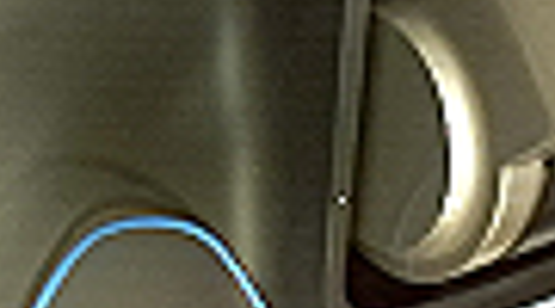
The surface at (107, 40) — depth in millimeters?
205 mm
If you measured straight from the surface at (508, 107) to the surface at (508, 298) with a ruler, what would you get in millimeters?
223 mm
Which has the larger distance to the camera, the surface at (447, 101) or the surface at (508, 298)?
the surface at (508, 298)
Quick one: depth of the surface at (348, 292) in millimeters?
280 mm
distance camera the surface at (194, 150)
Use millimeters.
232 mm
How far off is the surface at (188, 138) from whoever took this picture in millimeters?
229 mm
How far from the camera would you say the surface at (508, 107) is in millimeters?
185 mm
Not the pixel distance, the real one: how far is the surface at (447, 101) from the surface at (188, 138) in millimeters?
102 mm
